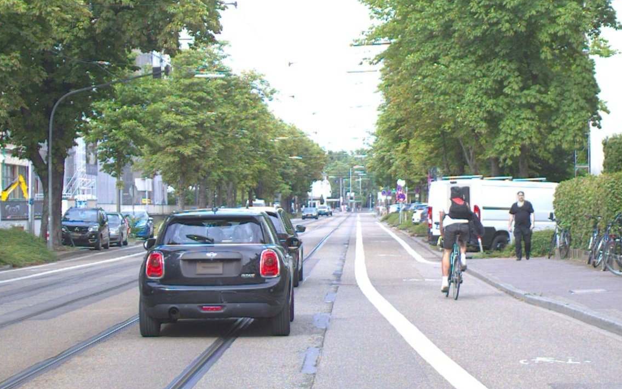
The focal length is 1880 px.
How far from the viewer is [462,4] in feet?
216

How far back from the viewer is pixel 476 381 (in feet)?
52.0

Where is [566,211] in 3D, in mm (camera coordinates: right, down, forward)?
(7420, 501, 54573)

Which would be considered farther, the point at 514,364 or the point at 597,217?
the point at 597,217

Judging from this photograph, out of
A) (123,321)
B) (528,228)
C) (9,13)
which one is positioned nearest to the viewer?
(123,321)

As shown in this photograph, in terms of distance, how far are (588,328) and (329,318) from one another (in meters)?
3.58

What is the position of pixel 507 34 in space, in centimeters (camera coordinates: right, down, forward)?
(665, -539, 6377)

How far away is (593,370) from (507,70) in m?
47.1

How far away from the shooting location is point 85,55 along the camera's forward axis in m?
65.6

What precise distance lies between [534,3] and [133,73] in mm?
18311

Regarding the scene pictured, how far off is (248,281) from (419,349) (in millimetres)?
2149

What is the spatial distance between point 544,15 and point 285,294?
42790 millimetres

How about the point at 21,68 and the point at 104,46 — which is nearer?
the point at 21,68

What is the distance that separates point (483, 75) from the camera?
2492 inches

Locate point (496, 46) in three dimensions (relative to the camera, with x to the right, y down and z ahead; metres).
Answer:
(6.24, -4.93, 63.41)

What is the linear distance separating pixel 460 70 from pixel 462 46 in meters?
3.61

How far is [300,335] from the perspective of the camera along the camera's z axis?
20.5 m

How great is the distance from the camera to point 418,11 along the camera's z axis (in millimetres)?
76810

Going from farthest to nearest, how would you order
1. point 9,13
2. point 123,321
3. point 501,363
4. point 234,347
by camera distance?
point 9,13
point 123,321
point 234,347
point 501,363

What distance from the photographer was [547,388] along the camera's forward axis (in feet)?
50.0

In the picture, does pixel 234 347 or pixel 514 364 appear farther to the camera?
pixel 234 347

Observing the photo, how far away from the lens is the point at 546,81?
64.9 meters

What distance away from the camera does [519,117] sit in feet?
206
